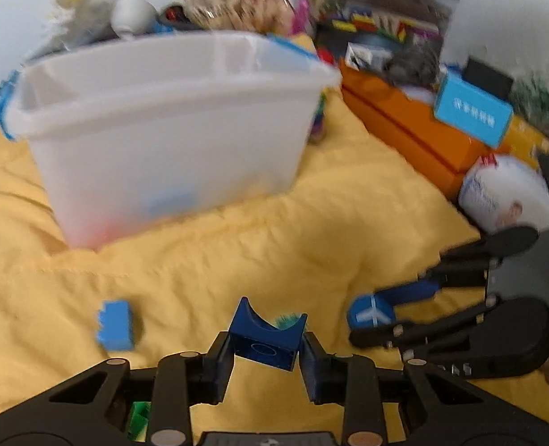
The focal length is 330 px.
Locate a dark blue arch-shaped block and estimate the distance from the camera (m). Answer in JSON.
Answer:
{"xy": [266, 341], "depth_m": 0.124}

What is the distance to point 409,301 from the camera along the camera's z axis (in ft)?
0.752

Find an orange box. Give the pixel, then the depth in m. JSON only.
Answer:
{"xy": [408, 126], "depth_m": 0.435}

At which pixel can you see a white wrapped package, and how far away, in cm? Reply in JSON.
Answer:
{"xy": [507, 198], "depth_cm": 33.4}

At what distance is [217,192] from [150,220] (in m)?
0.063

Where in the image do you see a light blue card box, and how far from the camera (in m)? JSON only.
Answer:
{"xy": [473, 111], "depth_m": 0.339}

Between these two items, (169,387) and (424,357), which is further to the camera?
(424,357)

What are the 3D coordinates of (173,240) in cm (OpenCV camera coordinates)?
(-7.9, 1.3, 25.4)

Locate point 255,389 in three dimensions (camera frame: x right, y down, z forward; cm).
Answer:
(-1.1, 10.0, 18.4)

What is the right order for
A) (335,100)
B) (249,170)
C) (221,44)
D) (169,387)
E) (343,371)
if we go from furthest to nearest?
(335,100)
(221,44)
(249,170)
(343,371)
(169,387)

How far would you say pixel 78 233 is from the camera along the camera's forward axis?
0.748ft

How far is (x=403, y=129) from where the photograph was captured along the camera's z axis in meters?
0.446

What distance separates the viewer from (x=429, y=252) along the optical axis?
0.995ft

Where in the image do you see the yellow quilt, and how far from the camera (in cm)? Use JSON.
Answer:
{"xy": [221, 260], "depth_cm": 25.5}

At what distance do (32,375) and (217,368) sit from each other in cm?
15.3

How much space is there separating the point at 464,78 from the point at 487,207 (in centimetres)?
16.3

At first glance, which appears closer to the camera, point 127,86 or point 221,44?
point 127,86

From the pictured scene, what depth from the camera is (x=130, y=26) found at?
51.3cm

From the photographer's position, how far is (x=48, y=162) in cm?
17.9

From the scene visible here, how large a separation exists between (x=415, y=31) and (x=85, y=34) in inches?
23.58

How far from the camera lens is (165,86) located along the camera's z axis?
18.5 cm

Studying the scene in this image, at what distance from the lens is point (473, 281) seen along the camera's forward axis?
0.198 metres
